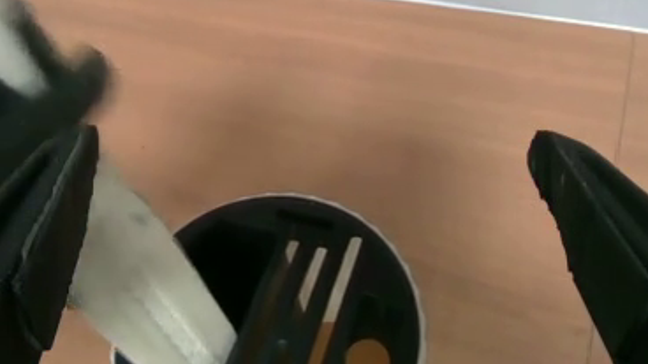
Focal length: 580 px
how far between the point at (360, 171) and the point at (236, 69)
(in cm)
22.7
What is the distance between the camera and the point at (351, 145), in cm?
61.0
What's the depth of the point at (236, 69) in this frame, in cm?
70.5
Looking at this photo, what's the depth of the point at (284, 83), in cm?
68.0
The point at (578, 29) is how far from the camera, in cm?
67.3
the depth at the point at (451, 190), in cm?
56.1
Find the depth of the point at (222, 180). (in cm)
59.8
